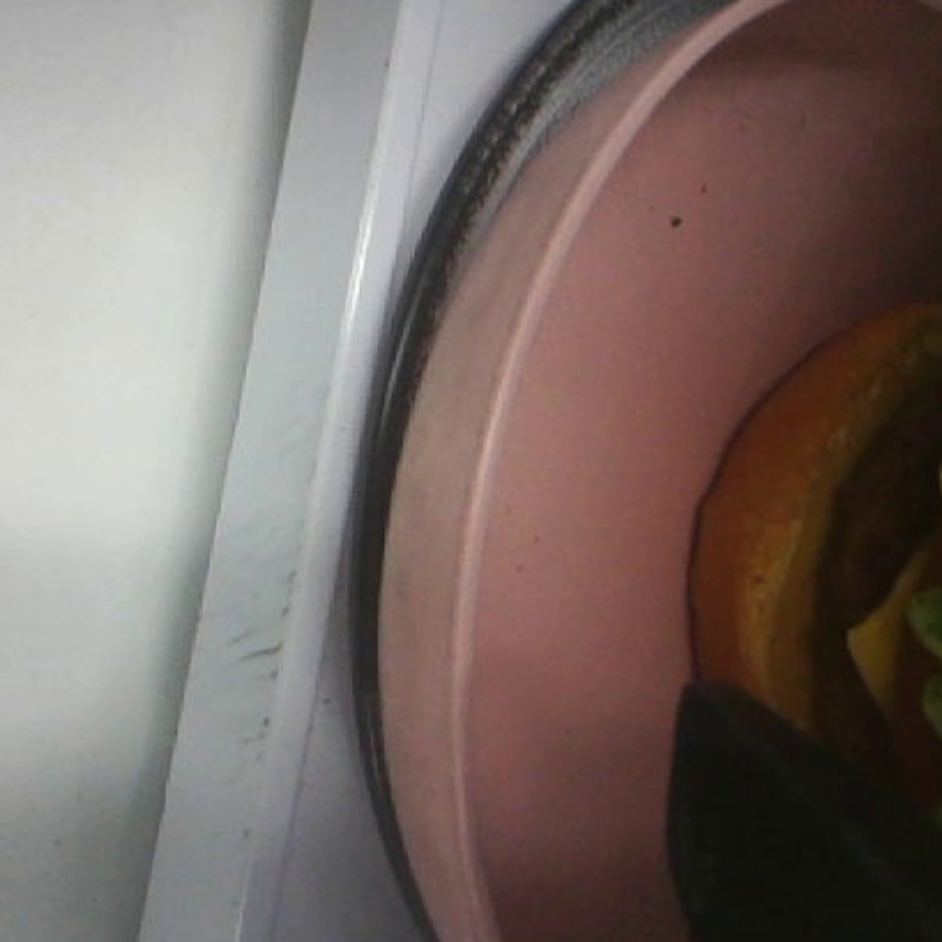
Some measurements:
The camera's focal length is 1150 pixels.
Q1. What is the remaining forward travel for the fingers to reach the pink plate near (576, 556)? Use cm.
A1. 9.4 centimetres

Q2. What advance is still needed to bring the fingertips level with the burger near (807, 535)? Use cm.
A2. 8.5 centimetres

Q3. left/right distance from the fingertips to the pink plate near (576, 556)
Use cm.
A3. right 5.0 centimetres

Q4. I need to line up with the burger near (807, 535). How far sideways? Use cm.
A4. right 8.8 centimetres

